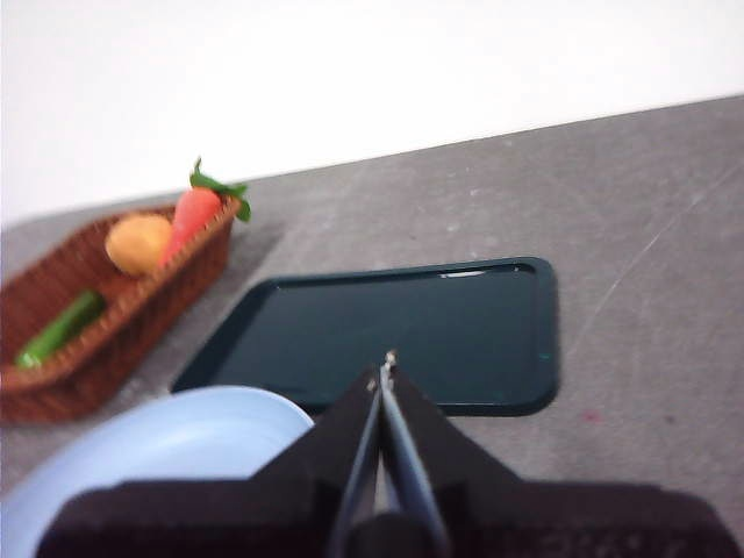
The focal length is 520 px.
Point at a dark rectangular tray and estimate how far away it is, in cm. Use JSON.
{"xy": [407, 331], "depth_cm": 37.6}
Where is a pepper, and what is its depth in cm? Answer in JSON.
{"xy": [62, 331], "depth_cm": 42.9}
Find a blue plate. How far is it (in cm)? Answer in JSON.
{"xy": [106, 459], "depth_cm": 32.6}
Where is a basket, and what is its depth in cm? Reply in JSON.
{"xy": [129, 320], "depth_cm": 39.2}
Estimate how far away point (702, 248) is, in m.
0.38
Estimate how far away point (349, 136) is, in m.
0.74
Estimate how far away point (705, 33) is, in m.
0.60
